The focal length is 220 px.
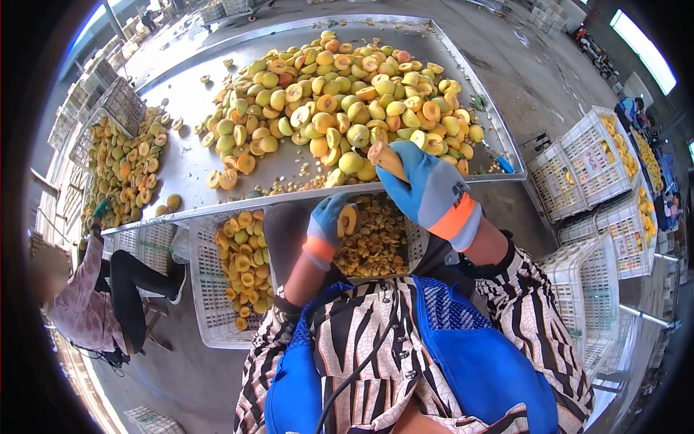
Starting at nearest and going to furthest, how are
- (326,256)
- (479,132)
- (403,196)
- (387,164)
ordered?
1. (387,164)
2. (403,196)
3. (326,256)
4. (479,132)

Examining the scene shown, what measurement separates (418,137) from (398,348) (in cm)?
46.9

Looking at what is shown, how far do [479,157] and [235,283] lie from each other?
105.2 cm

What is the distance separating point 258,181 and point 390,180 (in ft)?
1.61

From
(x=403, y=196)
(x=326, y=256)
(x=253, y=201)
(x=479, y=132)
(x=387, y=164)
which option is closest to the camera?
(x=387, y=164)

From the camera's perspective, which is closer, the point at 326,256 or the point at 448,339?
the point at 448,339

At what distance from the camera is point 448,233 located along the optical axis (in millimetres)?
251

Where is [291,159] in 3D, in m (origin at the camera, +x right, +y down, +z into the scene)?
(-0.218, -0.175, 0.619)

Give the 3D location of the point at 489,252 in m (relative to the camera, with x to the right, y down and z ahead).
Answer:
(0.165, 0.045, 0.260)

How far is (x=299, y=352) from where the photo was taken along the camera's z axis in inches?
9.28

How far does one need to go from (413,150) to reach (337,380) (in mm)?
254

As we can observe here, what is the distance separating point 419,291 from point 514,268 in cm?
15.2

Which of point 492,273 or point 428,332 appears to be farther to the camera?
point 492,273

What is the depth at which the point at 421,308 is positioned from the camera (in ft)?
0.96

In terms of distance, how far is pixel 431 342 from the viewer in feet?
0.75

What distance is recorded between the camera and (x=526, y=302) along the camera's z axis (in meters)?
0.25

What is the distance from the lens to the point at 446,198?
231 mm

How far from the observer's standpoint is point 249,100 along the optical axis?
1.919ft

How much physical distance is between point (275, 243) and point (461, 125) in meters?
0.63

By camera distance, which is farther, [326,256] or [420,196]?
[326,256]

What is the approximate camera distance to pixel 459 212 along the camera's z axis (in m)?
0.24

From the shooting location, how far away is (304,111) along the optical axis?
0.55 meters

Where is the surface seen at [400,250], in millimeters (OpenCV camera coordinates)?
(153, 138, 945)
